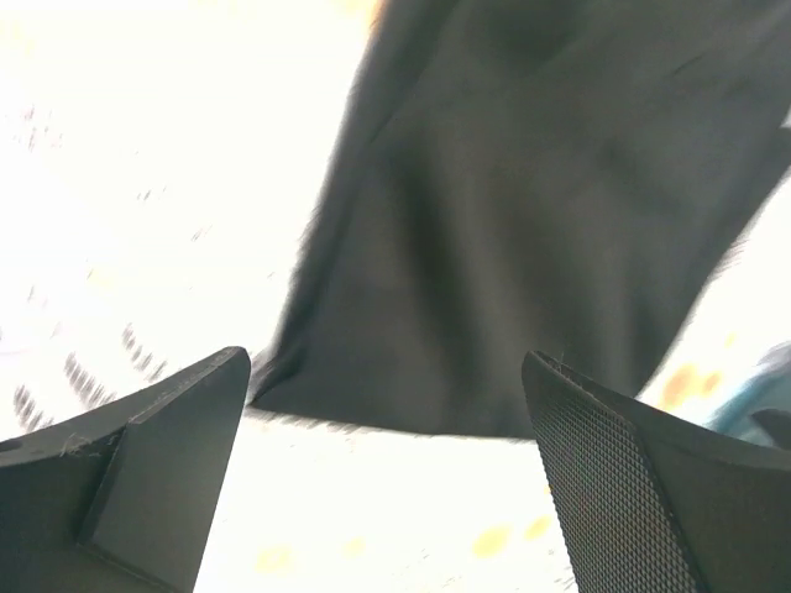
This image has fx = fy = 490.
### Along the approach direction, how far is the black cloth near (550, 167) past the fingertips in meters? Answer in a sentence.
That'd be 0.099 m.

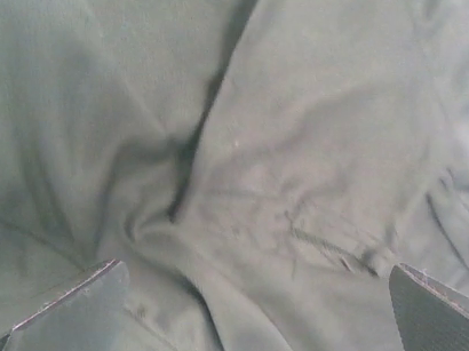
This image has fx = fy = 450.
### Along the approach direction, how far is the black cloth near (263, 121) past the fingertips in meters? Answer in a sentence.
That'd be 0.077 m.

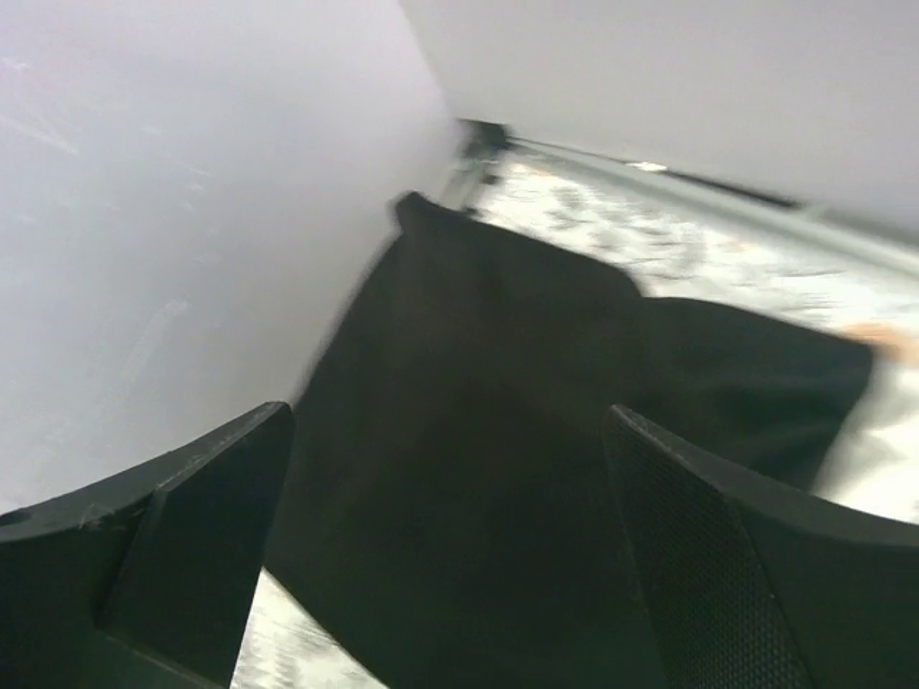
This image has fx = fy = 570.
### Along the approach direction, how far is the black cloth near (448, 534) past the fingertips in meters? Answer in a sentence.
That'd be 0.023 m.

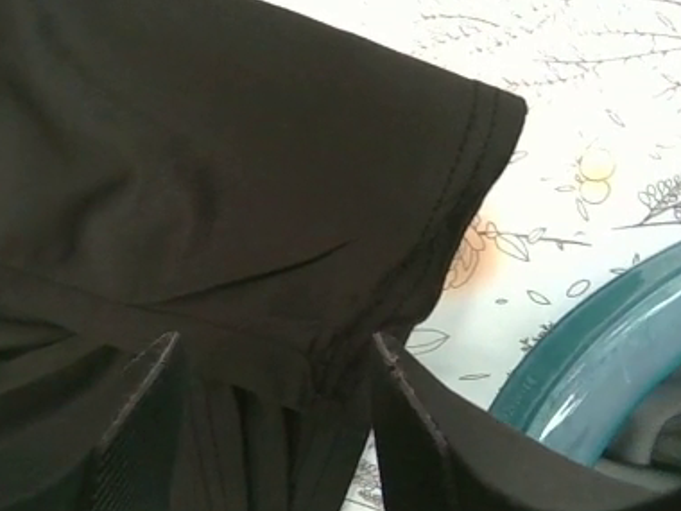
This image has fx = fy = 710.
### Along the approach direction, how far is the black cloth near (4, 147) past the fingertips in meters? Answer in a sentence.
That'd be 0.086 m.

